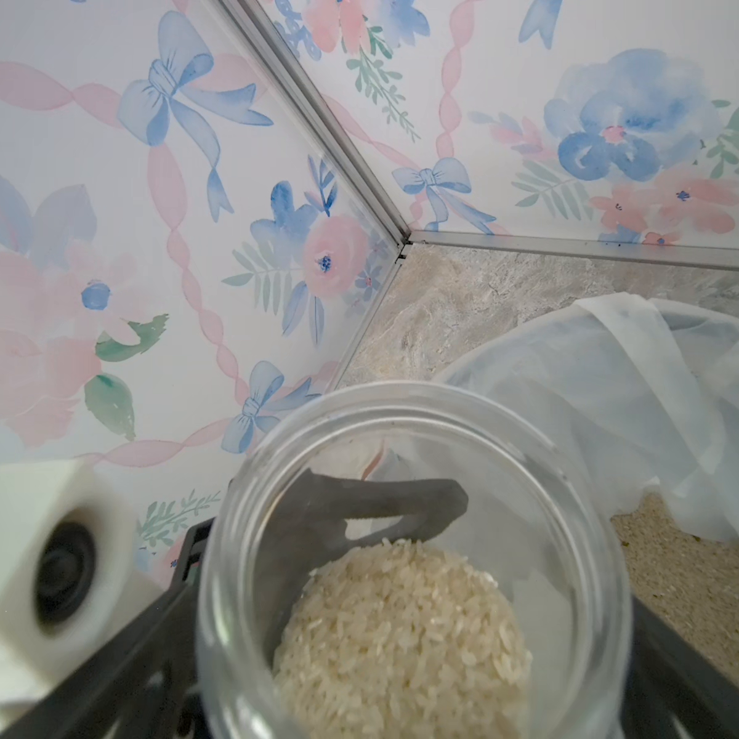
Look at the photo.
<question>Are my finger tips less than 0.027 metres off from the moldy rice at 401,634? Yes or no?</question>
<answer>yes</answer>
